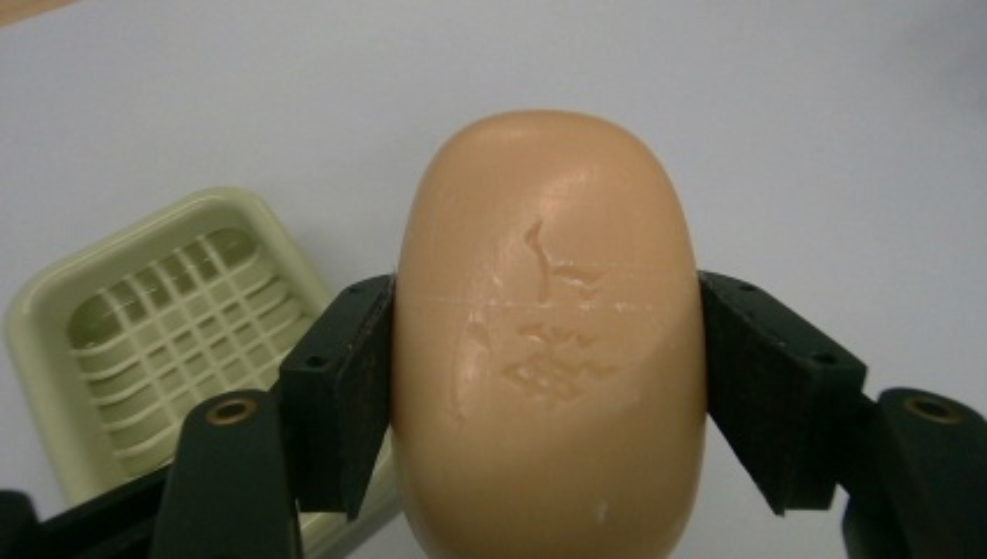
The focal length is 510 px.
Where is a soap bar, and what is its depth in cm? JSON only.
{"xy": [550, 369], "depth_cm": 7.5}
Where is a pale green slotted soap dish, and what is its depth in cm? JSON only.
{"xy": [161, 320], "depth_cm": 17.2}
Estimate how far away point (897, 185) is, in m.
0.228
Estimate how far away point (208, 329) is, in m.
0.170
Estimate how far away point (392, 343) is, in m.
0.086
